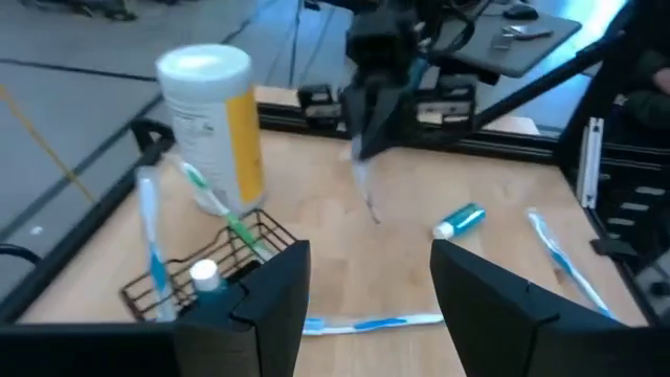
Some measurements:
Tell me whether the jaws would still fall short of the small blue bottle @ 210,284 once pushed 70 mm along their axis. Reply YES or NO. YES
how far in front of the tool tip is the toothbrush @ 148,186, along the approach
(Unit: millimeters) 161 mm
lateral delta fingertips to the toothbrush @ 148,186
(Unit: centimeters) left 16.4 cm
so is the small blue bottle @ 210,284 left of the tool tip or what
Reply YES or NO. YES
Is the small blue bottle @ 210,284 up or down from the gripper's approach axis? down
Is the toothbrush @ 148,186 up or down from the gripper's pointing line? down
